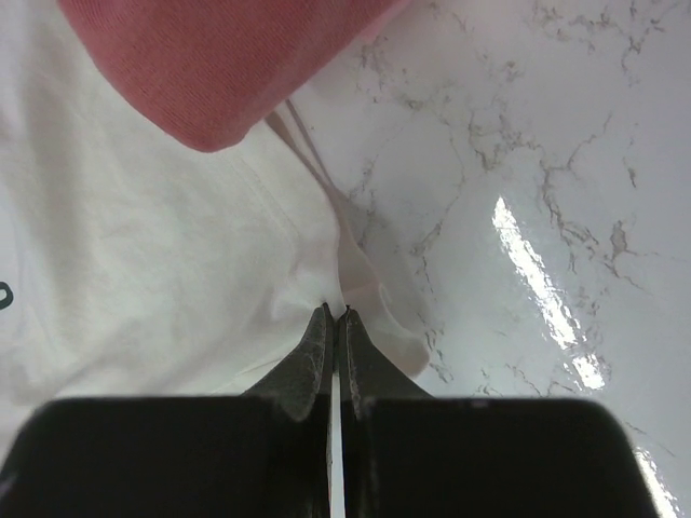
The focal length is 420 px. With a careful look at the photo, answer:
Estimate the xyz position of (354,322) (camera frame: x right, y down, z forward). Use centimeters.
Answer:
(0.3, 1.9, 12.7)

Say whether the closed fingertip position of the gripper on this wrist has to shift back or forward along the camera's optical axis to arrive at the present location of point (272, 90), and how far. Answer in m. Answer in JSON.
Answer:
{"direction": "back", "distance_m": 0.051}

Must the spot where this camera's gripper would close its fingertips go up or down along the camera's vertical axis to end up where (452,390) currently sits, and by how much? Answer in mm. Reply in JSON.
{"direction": "down", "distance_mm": 33}

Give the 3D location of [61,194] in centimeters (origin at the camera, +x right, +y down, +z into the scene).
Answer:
(-12.9, -3.0, 19.1)

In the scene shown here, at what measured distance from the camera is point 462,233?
0.16 m

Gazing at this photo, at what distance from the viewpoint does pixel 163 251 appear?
0.611ft

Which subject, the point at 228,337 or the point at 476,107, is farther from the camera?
the point at 228,337

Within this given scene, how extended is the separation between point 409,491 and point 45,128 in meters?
0.22

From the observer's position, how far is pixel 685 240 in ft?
0.46

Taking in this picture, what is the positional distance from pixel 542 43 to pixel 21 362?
0.922ft

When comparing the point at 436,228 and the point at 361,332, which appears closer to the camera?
the point at 361,332

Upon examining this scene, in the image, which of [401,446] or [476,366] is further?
[476,366]

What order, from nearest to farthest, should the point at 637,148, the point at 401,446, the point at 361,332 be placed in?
the point at 401,446
the point at 361,332
the point at 637,148

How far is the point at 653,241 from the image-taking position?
14.3 cm

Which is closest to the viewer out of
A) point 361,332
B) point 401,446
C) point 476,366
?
point 401,446

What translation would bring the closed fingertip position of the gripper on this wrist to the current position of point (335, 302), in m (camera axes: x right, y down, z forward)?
(-0.001, -0.005, 0.004)

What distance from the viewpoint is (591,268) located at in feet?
0.49

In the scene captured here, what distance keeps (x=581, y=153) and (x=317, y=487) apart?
0.14 metres

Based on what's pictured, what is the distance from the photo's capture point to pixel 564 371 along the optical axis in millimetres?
160

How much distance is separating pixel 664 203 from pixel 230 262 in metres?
0.16

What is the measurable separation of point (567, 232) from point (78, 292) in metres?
0.21

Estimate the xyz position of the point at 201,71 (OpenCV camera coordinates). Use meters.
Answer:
(-0.029, -0.039, 0.086)

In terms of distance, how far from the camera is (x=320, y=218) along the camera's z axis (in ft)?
0.53

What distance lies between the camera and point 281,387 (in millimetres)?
81

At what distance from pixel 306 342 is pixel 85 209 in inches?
5.62

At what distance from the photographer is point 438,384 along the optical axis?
17.3cm

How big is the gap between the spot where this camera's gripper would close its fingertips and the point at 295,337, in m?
0.03
